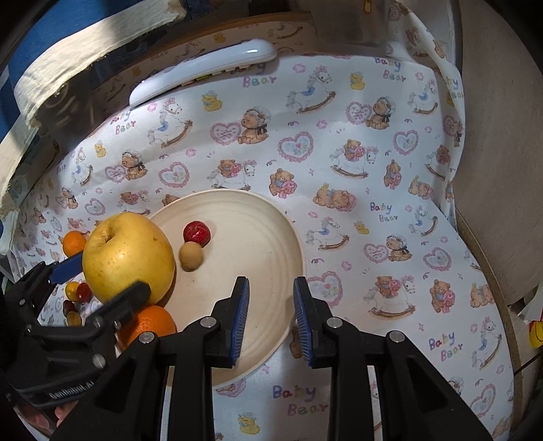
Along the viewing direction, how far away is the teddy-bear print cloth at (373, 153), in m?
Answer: Along the camera's viewing axis, the teddy-bear print cloth at (373, 153) is 0.195 m out.
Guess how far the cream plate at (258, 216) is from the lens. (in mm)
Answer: The cream plate at (258, 216) lies at roughly 203 mm from the camera.
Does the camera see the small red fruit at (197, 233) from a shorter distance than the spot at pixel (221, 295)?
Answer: nope
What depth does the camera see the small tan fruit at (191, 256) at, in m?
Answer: Looking through the camera, the small tan fruit at (191, 256) is about 0.169 m away.
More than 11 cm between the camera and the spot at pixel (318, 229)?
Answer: yep
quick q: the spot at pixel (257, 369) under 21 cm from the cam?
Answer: yep
